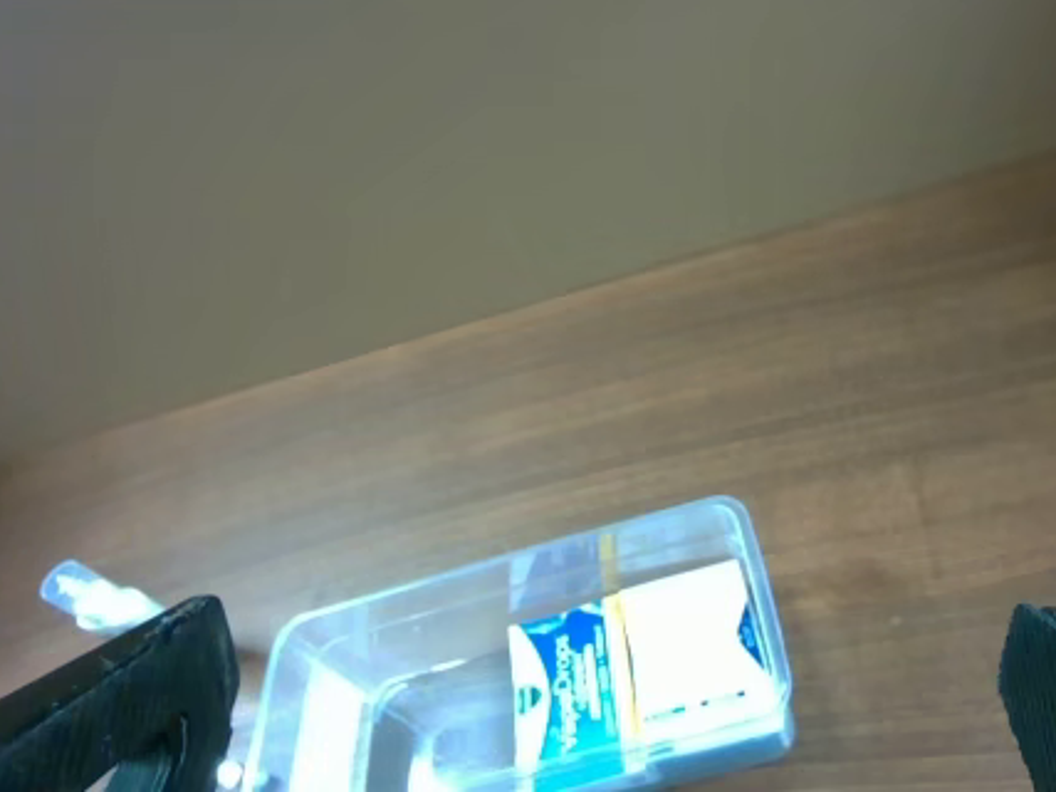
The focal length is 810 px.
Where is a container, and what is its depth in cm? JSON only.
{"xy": [349, 669], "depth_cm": 54.9}
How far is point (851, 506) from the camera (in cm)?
55.7
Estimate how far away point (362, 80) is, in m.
0.646
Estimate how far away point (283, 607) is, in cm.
66.0
